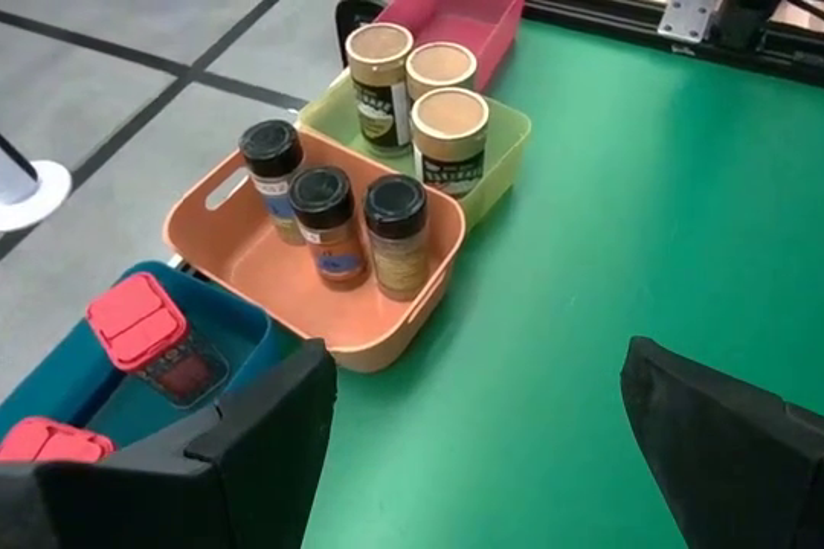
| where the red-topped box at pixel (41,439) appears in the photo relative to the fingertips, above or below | Below |
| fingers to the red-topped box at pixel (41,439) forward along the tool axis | 0.14 m |
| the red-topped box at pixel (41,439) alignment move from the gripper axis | Left 0.23 m, down 0.13 m |
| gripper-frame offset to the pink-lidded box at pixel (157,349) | Left 0.18 m, down 0.09 m, forward 0.18 m |
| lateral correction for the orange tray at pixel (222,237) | Left |
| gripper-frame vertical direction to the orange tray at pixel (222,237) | Down |
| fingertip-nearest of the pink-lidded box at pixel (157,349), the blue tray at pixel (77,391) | The pink-lidded box |
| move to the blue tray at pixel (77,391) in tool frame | Left 0.26 m, down 0.14 m, forward 0.20 m |
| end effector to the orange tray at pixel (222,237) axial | 0.31 m |
